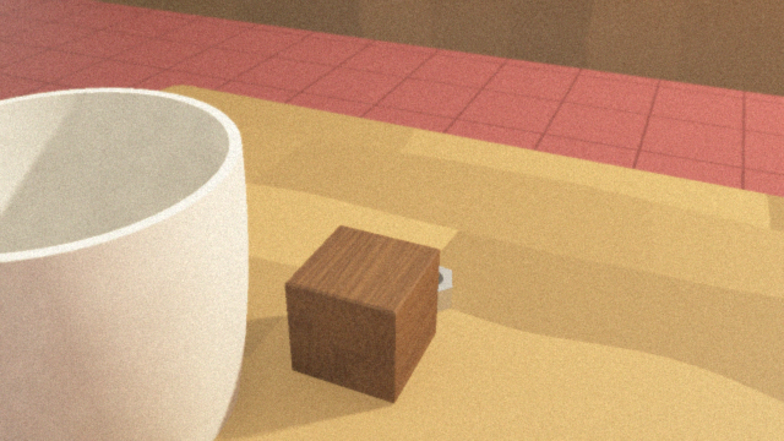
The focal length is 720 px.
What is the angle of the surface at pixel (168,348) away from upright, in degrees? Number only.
5
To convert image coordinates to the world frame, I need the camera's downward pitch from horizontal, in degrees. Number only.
32
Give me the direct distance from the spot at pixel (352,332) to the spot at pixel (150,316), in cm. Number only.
7.2
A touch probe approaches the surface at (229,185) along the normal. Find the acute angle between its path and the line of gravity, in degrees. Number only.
89
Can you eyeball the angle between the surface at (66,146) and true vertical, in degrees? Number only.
2
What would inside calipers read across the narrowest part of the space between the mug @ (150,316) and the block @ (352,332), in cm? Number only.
1.2
